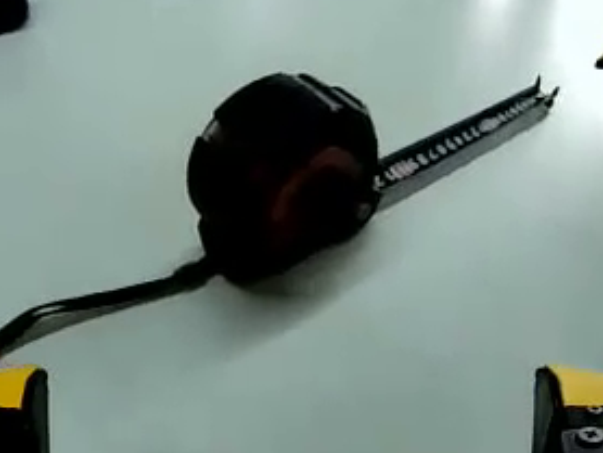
Which is nearer to us in this shot, the surface at (450, 213) or the surface at (493, 451)? the surface at (493, 451)
Quick one: the surface at (194, 263) nearer the lens than the surface at (5, 343)? (Y/N) N
Tell me the distance from the viewpoint to the case at (280, 176). Roughly is fine. about 7 inches
For this image, determine the depth of the surface at (454, 415). Roughly is fine. about 7 inches
Which object, the surface at (315, 382) or the surface at (408, 267), has more distance to the camera? the surface at (408, 267)
Measure the straight-line distance from the case at (280, 176) to the surface at (408, 267). Roughly is fine. about 4 inches
